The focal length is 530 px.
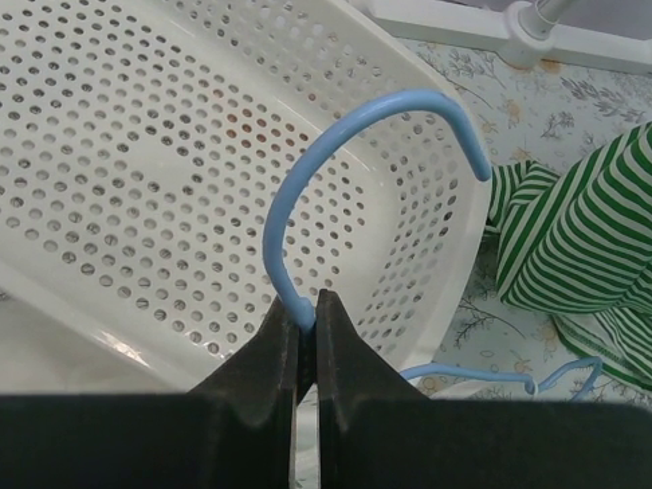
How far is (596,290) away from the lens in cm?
27.1

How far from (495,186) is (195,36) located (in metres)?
0.243

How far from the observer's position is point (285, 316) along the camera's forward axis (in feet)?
0.393

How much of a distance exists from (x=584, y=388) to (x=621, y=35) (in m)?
0.389

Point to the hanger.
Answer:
(305, 167)

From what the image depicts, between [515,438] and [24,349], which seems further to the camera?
[24,349]

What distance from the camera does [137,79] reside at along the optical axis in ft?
1.120

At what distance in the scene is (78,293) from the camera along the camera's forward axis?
286 millimetres

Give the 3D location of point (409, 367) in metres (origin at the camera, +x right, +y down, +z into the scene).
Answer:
(0.040, 0.059, 0.256)

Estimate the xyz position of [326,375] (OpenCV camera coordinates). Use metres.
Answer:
(0.000, 0.022, 0.087)

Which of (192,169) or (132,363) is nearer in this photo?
(132,363)

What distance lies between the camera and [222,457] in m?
0.038

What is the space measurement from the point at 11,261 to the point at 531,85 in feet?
1.491

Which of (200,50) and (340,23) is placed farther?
(200,50)

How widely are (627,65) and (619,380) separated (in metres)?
0.332

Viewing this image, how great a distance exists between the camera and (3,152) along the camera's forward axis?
29.8cm

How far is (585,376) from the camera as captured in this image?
40.7 cm

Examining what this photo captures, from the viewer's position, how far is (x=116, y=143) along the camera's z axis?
0.322m

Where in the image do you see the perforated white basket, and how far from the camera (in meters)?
[86,110], 0.322 meters
